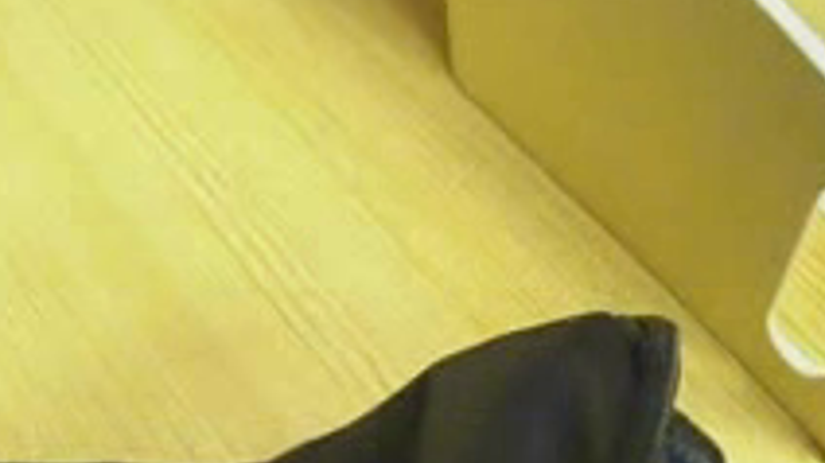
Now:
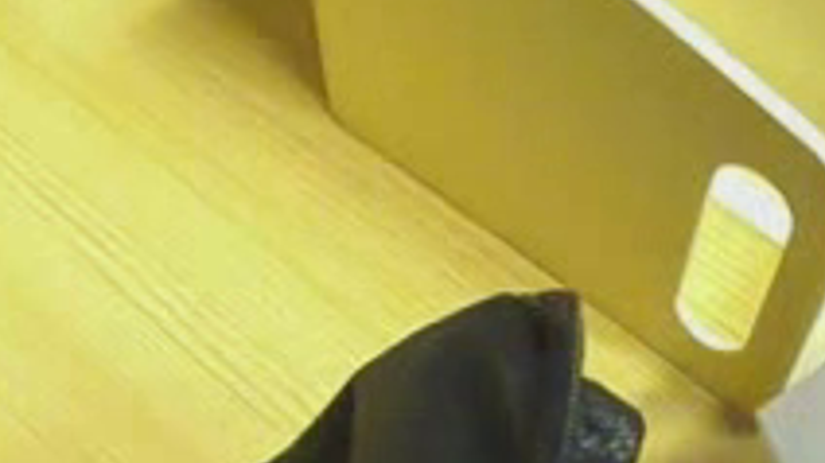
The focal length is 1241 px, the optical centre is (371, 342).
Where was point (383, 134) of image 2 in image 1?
[499, 103]
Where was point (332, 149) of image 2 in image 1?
[447, 111]
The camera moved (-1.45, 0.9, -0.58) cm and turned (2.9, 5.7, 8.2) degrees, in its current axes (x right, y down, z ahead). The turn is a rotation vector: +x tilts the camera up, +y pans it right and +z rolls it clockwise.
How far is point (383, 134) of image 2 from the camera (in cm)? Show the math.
Same point in image 1: (499, 103)
Lens distortion: too large to triangulate
Depth by eye ~ 45.0 cm
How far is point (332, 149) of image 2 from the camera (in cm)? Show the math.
Same point in image 1: (447, 111)
Lens distortion: too large to triangulate
Depth by eye ~ 46.3 cm
